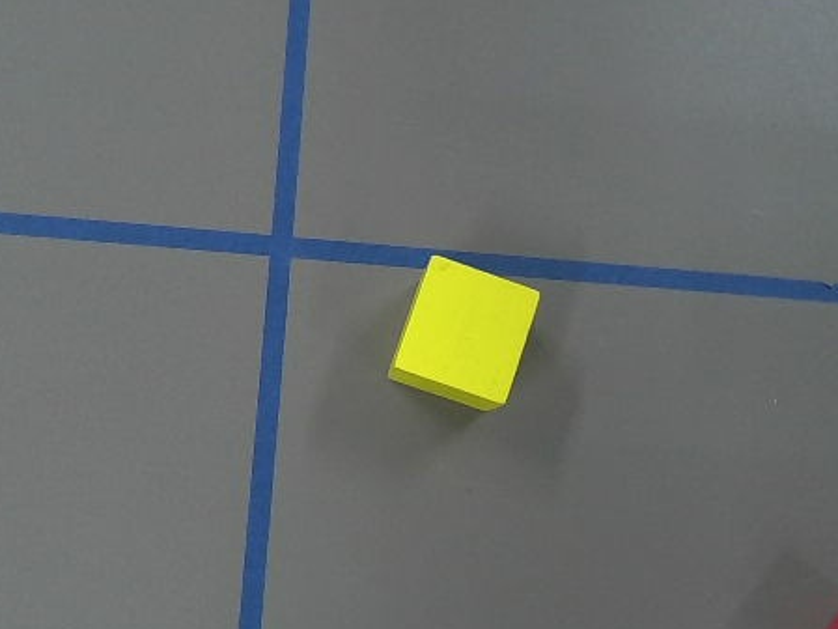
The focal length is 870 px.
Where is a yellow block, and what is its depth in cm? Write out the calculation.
Position in the image: (469, 321)
Edge pixels: (410, 316), (521, 354)
Apparent size = sqrt((521 - 410)^2 + (354 - 316)^2) = 117 px
Actual size ≈ 4.9 cm
Distance from the camera = focal length * actual size / apparent size = 870 * 4.9 / 117 = 36.4 cm
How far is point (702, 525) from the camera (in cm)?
41.2
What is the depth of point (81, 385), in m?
0.392
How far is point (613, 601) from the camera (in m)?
0.405
